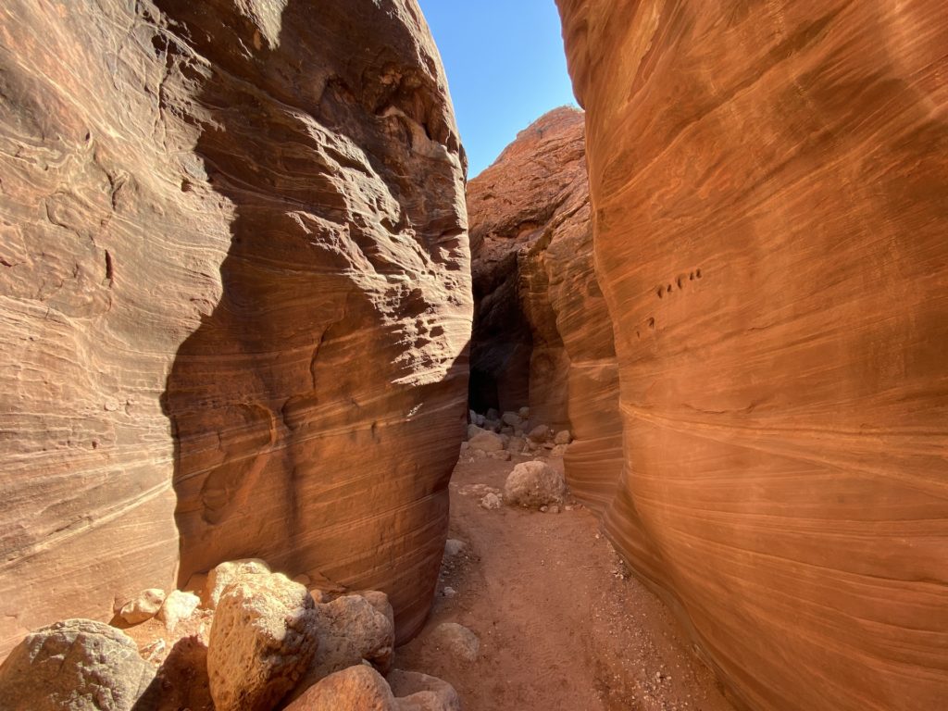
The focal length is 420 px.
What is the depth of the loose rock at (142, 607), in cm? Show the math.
Opposite edges: (122, 621), (165, 592)
True size ≈ 35.6 cm
Apparent size = √((165 - 122)² + (621 - 592)²) = 52 px
Distance from the camera = focal length · true size / apparent size = 420 · 35.6 / 52 = 287.5 cm
